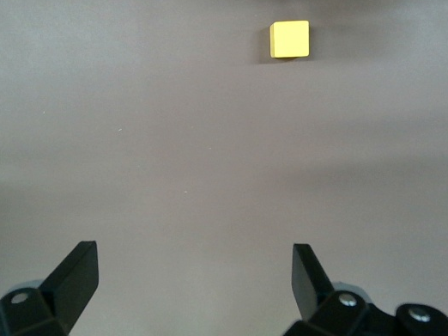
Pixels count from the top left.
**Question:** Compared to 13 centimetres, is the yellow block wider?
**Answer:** no

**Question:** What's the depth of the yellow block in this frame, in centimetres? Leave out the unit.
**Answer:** 46.7

